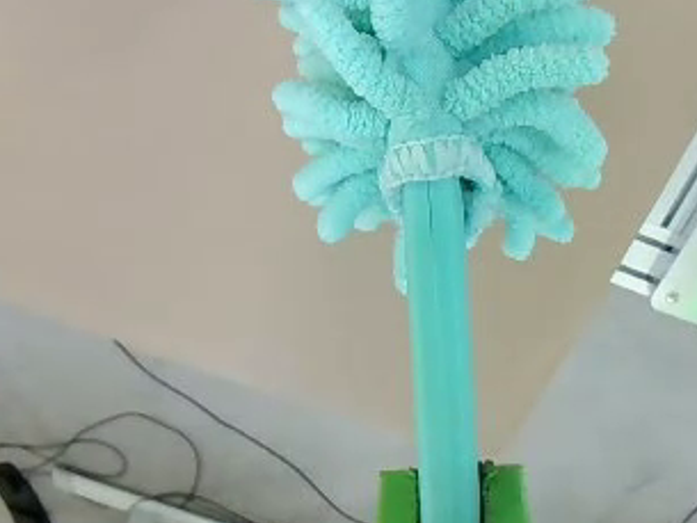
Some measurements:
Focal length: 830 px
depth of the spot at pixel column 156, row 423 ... 178.0 centimetres
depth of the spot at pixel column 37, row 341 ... 170.3 centimetres
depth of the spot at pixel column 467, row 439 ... 12.5 centimetres
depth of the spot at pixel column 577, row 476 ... 170.2 centimetres
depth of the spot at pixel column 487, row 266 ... 46.2 centimetres
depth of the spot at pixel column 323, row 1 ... 13.3 centimetres
